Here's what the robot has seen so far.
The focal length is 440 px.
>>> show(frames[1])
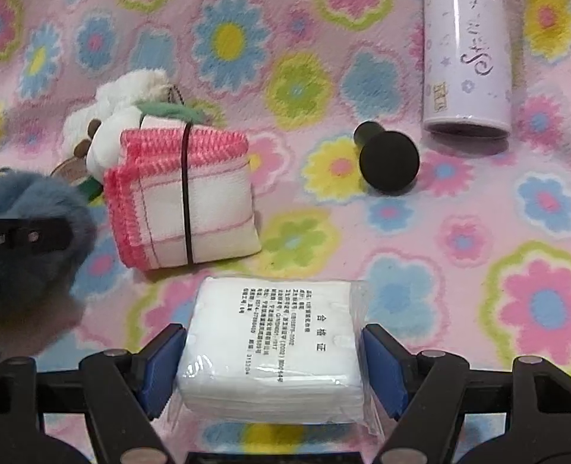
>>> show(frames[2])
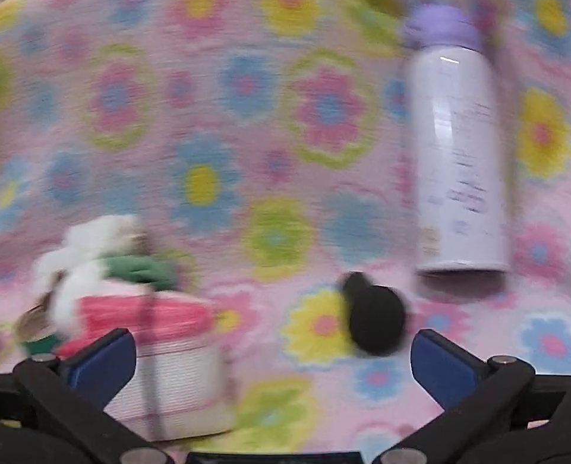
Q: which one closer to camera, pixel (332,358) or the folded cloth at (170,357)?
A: the folded cloth at (170,357)
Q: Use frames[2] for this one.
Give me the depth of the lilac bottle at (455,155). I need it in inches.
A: 9.8 inches
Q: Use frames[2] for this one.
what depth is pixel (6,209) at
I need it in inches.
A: 13.3 inches
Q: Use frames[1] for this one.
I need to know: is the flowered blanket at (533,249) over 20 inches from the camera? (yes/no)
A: no
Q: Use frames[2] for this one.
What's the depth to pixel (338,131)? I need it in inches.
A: 11.9 inches
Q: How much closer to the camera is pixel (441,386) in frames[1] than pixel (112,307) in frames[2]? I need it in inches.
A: 4.6 inches
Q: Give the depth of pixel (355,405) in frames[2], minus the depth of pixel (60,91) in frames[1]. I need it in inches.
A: -5.6 inches
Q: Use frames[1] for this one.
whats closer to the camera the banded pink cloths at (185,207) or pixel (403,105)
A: the banded pink cloths at (185,207)
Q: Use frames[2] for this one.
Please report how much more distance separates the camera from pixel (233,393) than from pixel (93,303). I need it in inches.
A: 1.3 inches
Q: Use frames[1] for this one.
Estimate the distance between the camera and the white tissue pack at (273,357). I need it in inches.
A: 4.8 inches
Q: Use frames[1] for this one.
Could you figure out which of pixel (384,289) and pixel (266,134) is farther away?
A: pixel (266,134)
